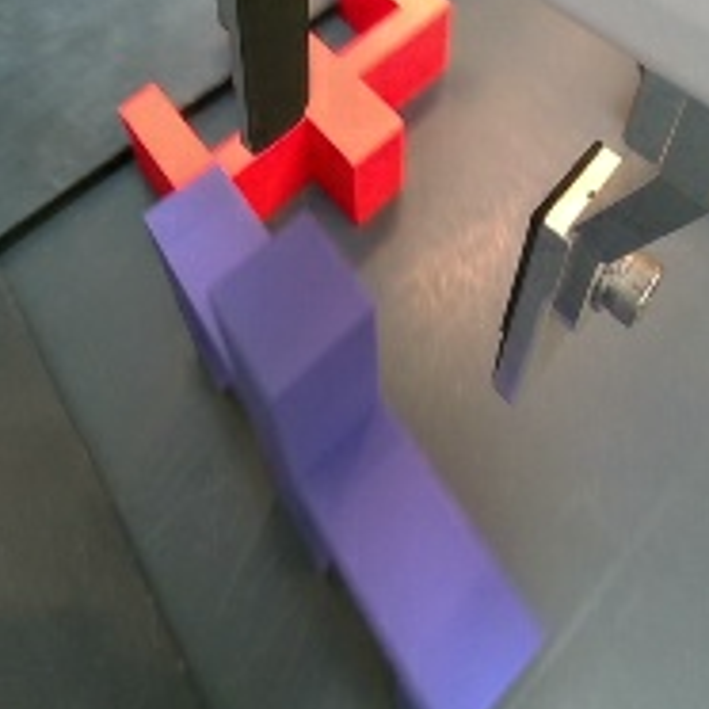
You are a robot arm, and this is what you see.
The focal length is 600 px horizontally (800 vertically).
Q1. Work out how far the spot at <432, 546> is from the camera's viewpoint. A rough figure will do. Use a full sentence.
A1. In camera coordinates, the spot at <432, 546> has a depth of 15 cm.

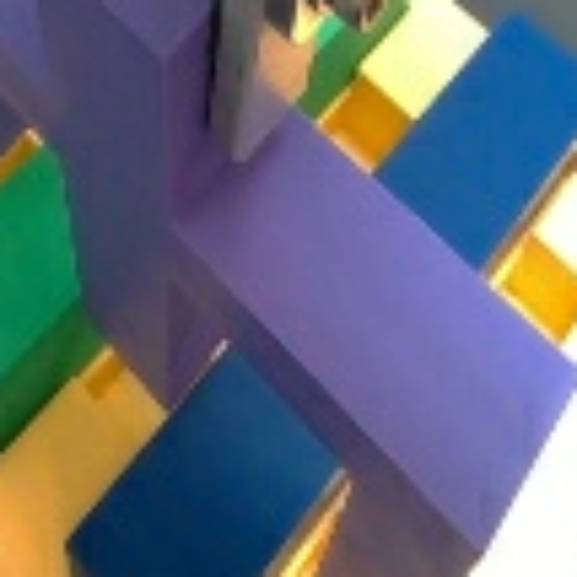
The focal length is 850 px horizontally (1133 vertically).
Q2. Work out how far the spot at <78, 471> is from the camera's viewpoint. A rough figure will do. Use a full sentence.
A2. In camera coordinates, the spot at <78, 471> has a depth of 24 cm.

